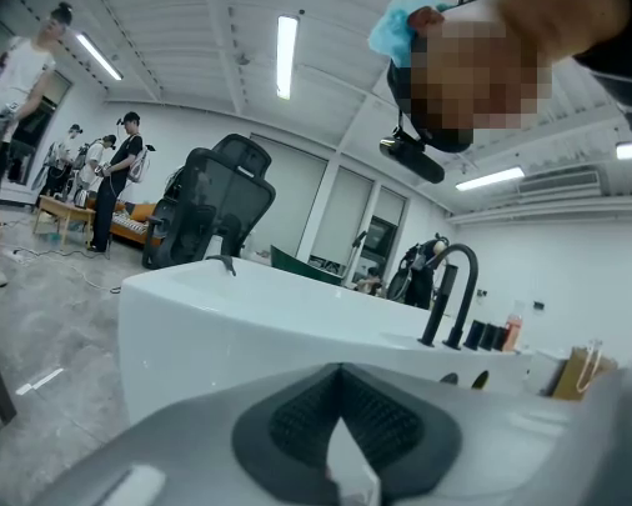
Less than 7 m between the lens and the surface at x=269, y=231? Reply YES or NO. YES
Under 1 m from the camera, the surface at x=211, y=146? Reply YES or NO. NO
What depth does the camera see the surface at x=474, y=223 at, in m? It's about 3.41 m away.
In this picture, how far from the camera is the surface at x=324, y=119, in m? About 2.81 m from the camera.
Length of the straight line joining the surface at x=269, y=231 and the surface at x=359, y=186, in m? About 1.96 m, straight-line.
Which of the two, the surface at x=359, y=186 or the surface at x=196, y=335, is further from the camera? Farther: the surface at x=359, y=186
How far from the camera would you say the surface at x=186, y=189 is, in m? It's 0.78 m away.
